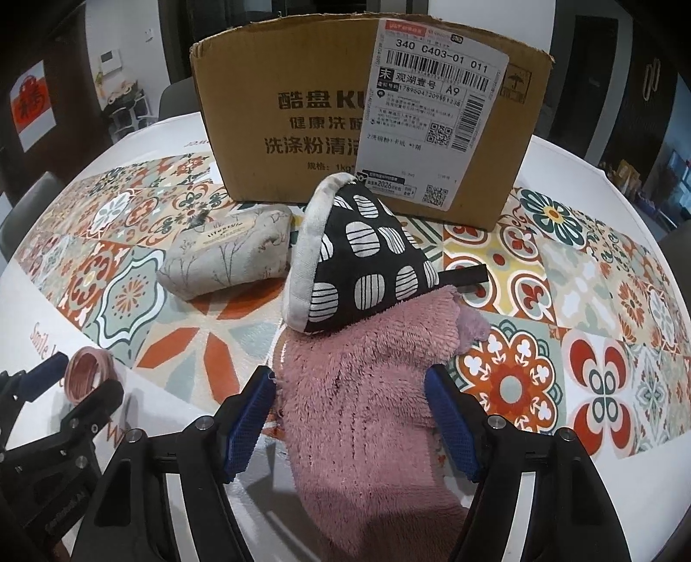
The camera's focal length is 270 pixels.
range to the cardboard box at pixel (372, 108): 130 millimetres
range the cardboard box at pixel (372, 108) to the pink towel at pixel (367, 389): 153 millimetres
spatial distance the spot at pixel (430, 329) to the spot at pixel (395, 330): 17 millimetres
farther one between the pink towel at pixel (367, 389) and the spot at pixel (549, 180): the spot at pixel (549, 180)
